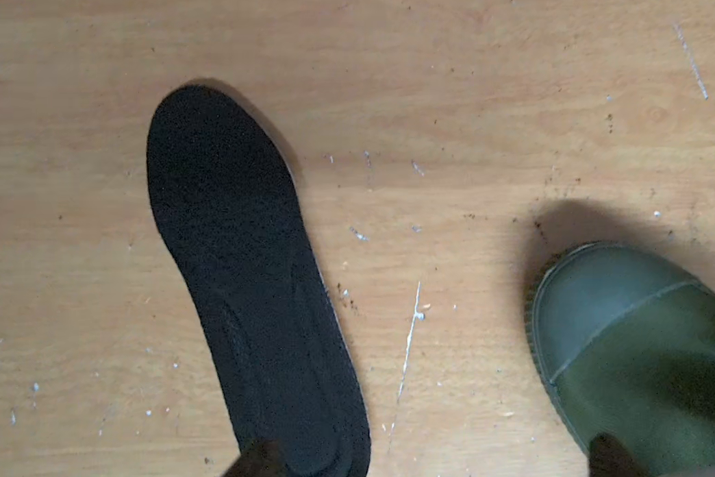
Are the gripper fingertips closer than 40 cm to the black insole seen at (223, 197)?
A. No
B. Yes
B. Yes
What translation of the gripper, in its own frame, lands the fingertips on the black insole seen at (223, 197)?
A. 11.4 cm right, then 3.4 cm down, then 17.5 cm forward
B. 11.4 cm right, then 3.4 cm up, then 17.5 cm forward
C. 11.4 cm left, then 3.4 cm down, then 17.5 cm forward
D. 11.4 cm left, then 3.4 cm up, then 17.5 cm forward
C. 11.4 cm left, then 3.4 cm down, then 17.5 cm forward
